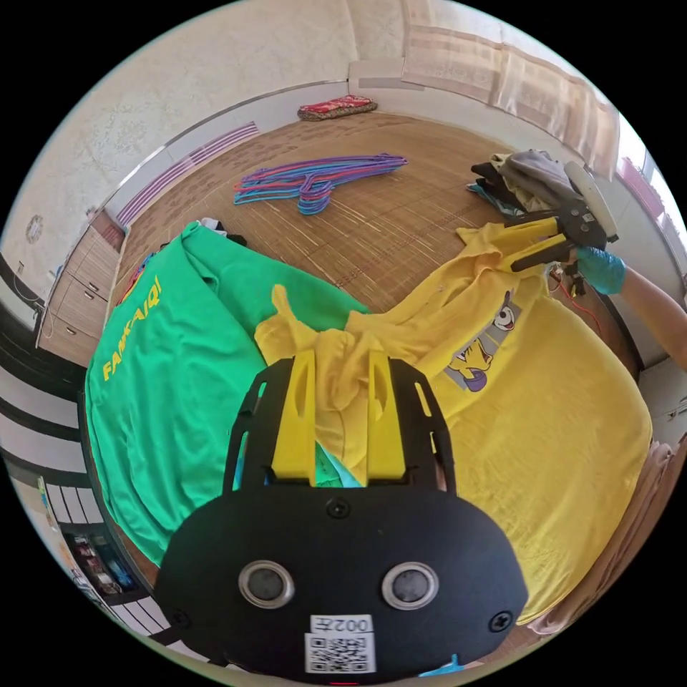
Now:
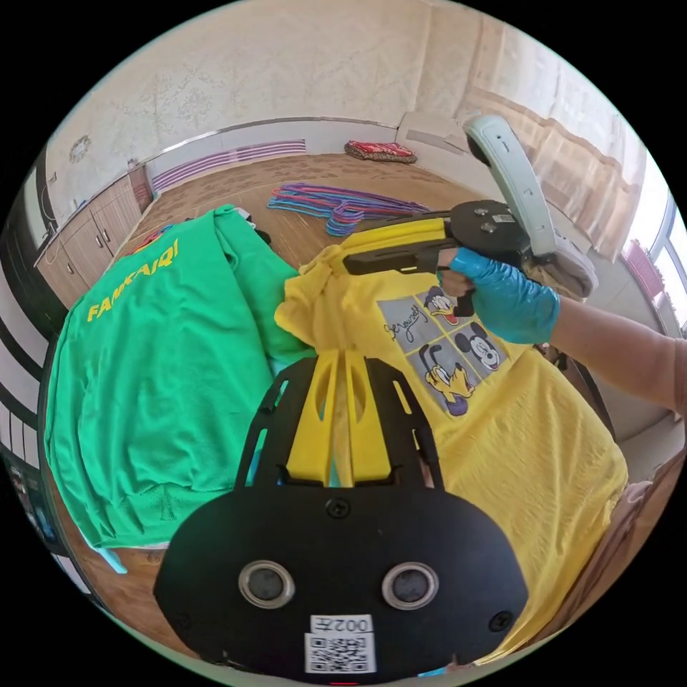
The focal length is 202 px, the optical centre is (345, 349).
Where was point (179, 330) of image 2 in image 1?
[187, 366]
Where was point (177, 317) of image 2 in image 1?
[181, 353]
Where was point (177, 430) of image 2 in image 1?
[216, 456]
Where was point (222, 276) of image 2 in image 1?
[208, 303]
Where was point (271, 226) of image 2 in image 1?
[243, 224]
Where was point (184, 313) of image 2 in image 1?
[187, 348]
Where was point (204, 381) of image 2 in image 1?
[224, 409]
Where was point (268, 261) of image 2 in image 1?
[249, 268]
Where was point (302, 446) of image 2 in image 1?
moved
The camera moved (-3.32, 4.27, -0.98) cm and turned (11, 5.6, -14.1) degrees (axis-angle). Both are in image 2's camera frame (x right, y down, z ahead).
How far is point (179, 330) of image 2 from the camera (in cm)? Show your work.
Match in image 1: (187, 366)
Lens distortion: too large to triangulate
Estimated depth ≈ 27.1 cm
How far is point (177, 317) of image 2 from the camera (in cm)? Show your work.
Match in image 1: (181, 353)
Lens distortion: too large to triangulate
Estimated depth ≈ 28.6 cm
